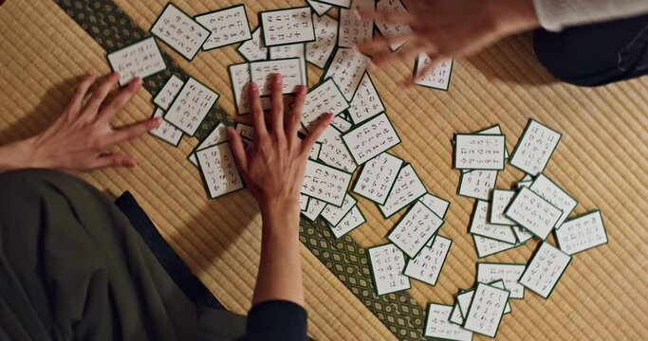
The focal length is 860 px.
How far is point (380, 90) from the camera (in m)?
1.225
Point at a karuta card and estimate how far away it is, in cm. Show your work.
Position in the image: (545, 269)
Endpoints: (532, 291), (558, 249)
Span in the image = √((558 - 532)² + (291 - 249)²) = 49 px
Physical span ≈ 7.2 cm
Distance from the camera = focal length · physical span / span in the image = 860 · 7.2 / 49 = 126.4 cm
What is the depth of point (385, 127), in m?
1.226
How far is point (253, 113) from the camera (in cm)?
119.1
